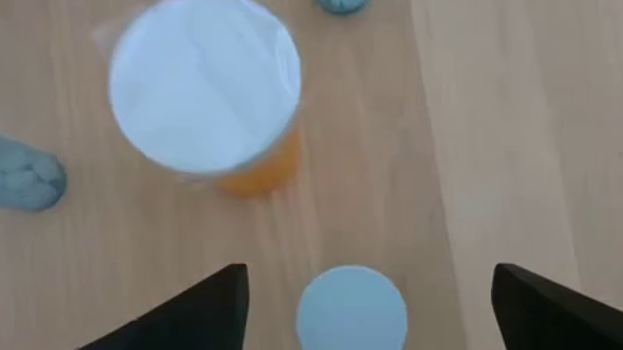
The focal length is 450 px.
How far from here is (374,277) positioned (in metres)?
0.10

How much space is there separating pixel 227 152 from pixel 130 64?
3.1 cm

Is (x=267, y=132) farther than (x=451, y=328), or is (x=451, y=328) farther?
(x=451, y=328)

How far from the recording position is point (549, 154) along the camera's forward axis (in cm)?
16.8

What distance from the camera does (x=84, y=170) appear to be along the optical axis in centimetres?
16.9

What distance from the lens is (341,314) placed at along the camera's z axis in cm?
9.9

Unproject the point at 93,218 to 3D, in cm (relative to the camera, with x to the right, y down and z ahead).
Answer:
(-8.0, 1.6, 16.6)

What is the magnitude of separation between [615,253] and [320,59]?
0.13 m

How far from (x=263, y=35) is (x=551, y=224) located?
12.6 cm

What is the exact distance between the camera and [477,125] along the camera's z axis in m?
0.17

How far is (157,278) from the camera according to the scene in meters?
0.16

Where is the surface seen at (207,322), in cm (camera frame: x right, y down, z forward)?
(-1.8, 2.6, 7.8)

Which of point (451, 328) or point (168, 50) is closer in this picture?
point (168, 50)

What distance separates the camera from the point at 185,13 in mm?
108

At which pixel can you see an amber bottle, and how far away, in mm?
(202, 84), 105 mm

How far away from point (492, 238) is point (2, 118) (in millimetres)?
189

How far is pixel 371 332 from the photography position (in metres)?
0.10

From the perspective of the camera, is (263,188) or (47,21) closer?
(263,188)
